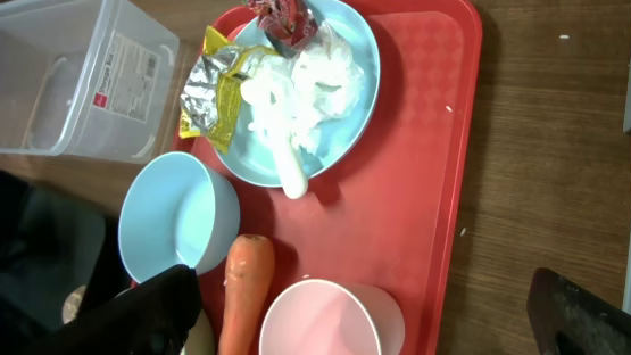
Q: side-to-side offset of the glossy round plate @ (x=248, y=157) from fingertips
Say it as you would aloud.
A: Left by eleven centimetres.
Q: Left/right offset of the orange carrot @ (x=251, y=256) with respect to the end effector? Say it as you would aloud.
A: Left by nine centimetres.
Q: From the wrist camera view, how far is the red tray @ (x=365, y=231) from the fingertips? Say it as you would aloud.
A: Twenty centimetres.
